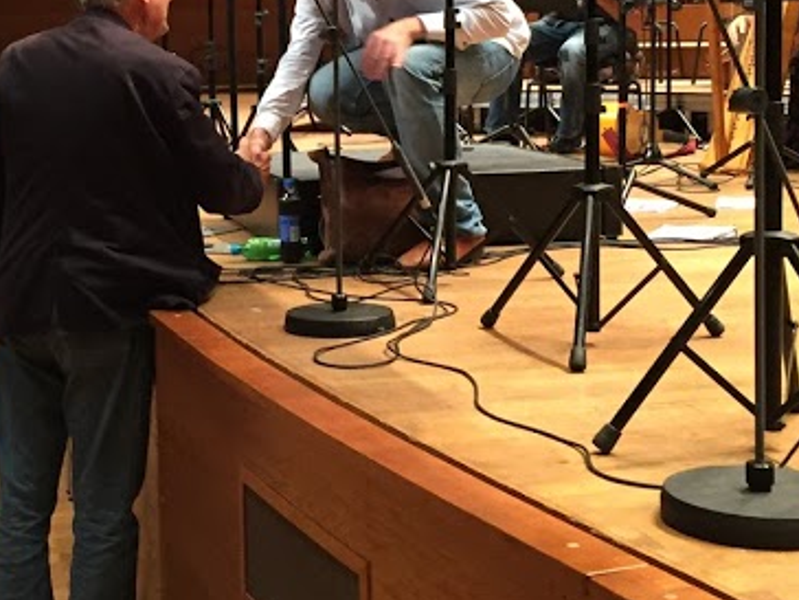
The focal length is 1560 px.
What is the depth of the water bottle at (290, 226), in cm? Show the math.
Edge pixels: (287, 178), (292, 265)
Actual size ≈ 20.6 cm
Size in the image = √((292 - 287)² + (265 - 178)²) = 87 px
Depth = focal length × actual size / size in the image = 1560 × 20.6 / 87 = 369.4 cm
